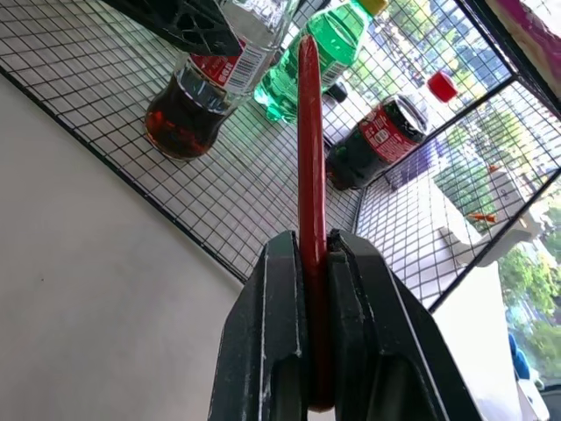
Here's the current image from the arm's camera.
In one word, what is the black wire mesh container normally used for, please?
Storage

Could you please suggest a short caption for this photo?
Gripper holding a red stick near a wire basket

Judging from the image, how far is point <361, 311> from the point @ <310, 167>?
The point @ <310, 167> lies at a distance from point <361, 311> of about 0.040 metres.

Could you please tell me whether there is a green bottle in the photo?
Yes, there is.

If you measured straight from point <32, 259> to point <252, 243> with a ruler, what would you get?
Point <32, 259> and point <252, 243> are 0.144 metres apart.

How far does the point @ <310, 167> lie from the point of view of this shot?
In this image, the depth of the point @ <310, 167> is roughly 0.090 metres.

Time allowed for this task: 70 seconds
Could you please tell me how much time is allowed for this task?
70 seconds

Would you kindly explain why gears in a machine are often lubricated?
Lubrication reduces friction and wear between the gear teeth as they move against each other.

